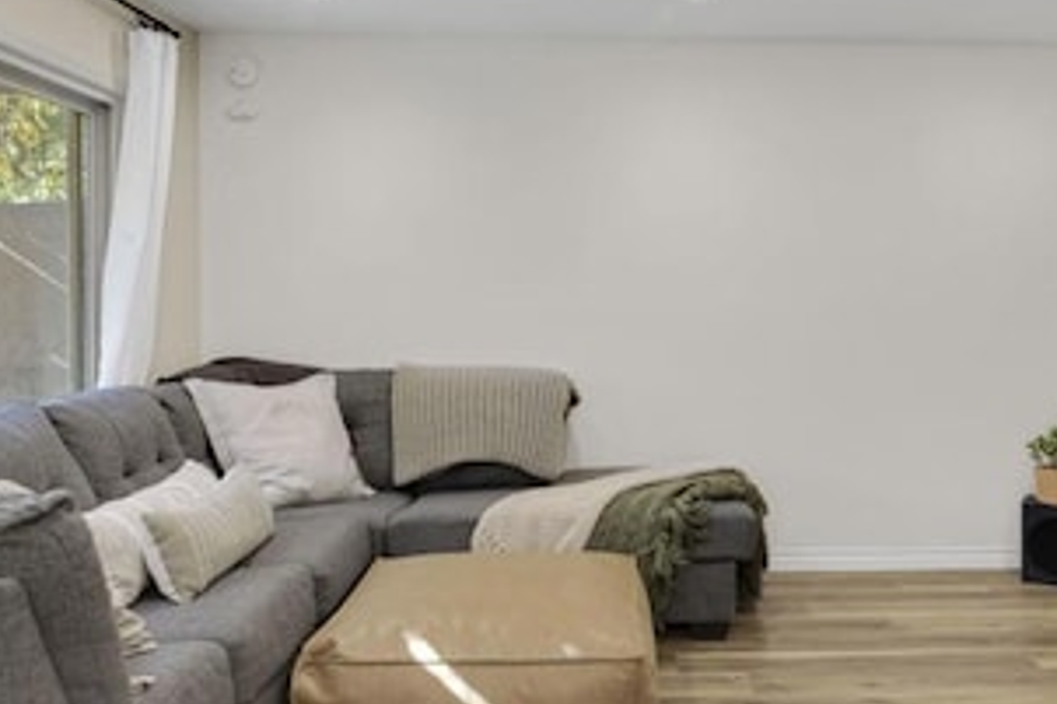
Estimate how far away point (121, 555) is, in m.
2.29
